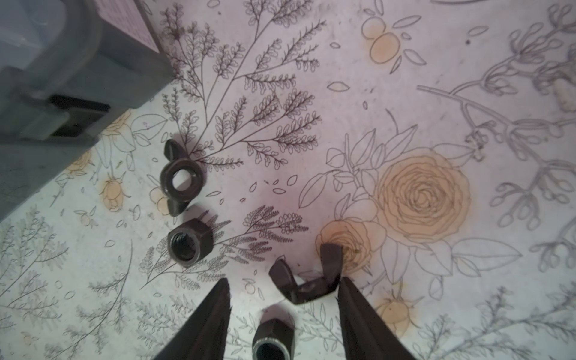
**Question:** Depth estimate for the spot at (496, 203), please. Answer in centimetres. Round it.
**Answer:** Close to 9 centimetres.

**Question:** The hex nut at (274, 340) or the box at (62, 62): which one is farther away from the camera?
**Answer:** The hex nut is more distant.

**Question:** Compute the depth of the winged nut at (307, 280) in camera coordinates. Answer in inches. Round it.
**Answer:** 4 inches or so.

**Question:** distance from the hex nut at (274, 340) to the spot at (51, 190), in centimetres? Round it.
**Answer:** That's roughly 17 centimetres.

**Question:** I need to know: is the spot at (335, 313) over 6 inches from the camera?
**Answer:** No.

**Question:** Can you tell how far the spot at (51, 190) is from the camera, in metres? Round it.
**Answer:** Maybe 0.14 metres.

